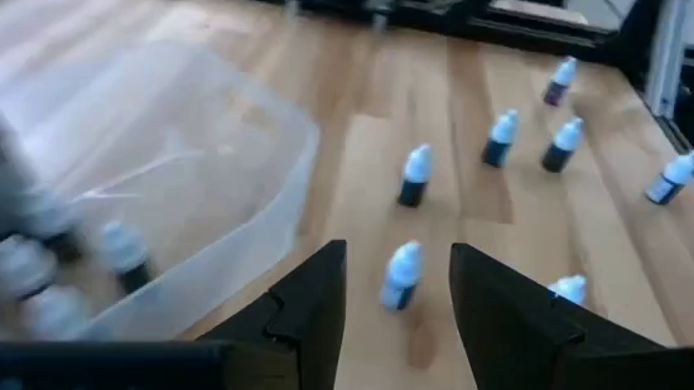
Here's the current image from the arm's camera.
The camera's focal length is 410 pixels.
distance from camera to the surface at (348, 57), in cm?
about 45.6cm

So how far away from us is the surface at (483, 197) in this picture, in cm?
about 31.7cm

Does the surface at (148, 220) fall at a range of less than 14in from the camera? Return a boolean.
true

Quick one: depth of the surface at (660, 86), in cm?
about 43.6cm

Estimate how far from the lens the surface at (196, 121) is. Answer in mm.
about 344mm

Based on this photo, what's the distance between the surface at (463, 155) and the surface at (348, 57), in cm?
about 18.8cm

